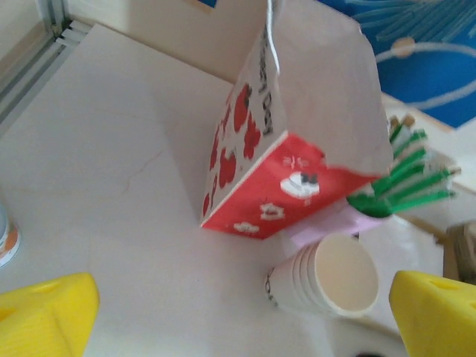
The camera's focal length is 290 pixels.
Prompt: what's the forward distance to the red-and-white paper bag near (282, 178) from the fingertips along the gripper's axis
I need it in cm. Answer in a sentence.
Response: I'd say 19.4 cm.

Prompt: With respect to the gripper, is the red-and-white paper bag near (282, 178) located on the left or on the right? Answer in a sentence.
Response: The answer is right.

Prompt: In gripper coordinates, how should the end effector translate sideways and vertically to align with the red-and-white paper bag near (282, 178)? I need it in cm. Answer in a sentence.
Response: You'd move 4.1 cm to the right and 5.5 cm down.

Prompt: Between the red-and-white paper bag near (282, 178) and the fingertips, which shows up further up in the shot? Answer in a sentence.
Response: In the shot, the red-and-white paper bag near (282, 178) appears further up.

